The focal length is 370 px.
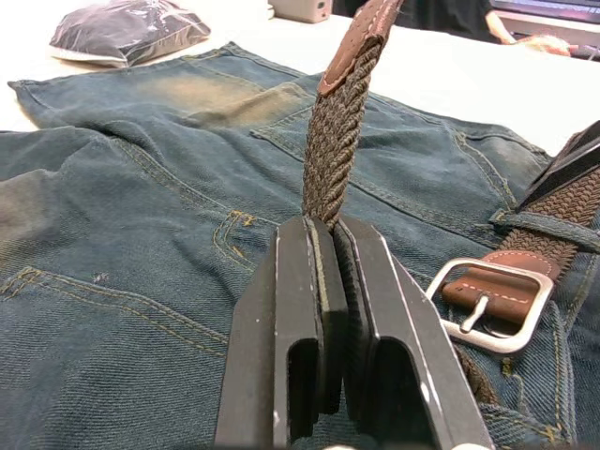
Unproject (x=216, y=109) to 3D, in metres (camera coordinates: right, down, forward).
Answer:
(-0.080, -0.109, 0.352)

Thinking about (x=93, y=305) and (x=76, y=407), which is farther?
(x=93, y=305)

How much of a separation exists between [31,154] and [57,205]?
0.074 m

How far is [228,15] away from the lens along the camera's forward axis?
1.979 feet

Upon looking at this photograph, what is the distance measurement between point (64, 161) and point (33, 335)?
0.447 feet

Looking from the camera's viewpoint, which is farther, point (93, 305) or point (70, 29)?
point (70, 29)

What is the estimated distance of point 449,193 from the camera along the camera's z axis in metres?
0.265

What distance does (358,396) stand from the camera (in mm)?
63

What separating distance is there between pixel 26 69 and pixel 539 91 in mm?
639

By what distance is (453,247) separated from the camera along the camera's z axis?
21.3cm

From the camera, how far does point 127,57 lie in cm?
45.4

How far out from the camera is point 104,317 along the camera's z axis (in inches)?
6.64

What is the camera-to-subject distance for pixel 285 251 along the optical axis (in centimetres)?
7.3

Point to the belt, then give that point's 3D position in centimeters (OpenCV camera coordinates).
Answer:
[334, 149], at (0.9, -1.9, 9.6)

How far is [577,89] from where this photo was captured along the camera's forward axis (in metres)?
0.487

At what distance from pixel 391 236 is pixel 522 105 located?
13.09 inches

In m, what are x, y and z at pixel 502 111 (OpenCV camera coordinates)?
(0.233, -0.128, 0.417)

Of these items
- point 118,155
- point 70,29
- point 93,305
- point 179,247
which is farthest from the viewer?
point 70,29
